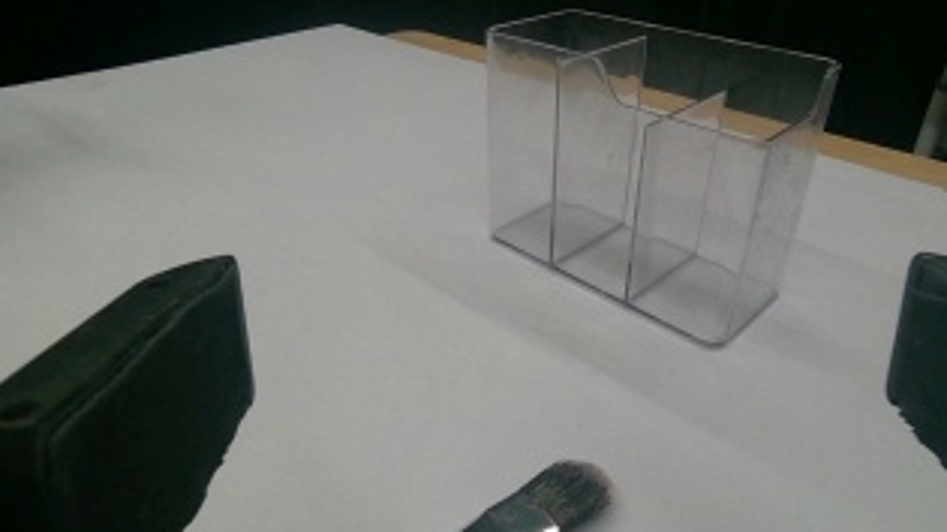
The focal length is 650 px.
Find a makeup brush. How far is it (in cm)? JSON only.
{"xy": [563, 497], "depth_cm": 18.4}
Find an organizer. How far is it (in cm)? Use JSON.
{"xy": [656, 121], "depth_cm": 22.7}
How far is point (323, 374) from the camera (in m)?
0.238
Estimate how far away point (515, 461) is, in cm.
20.5
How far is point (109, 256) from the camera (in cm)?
30.4
